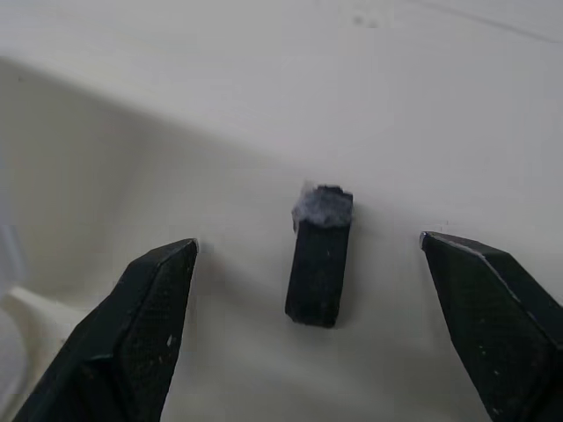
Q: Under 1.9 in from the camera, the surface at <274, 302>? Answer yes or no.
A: no
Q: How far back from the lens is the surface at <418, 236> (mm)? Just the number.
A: 107
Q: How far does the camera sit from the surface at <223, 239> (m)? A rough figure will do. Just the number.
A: 0.11
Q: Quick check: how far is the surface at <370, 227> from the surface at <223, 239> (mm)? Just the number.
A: 45
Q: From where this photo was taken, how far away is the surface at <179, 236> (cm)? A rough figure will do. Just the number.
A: 11
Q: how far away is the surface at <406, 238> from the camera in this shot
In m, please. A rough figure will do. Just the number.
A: 0.11
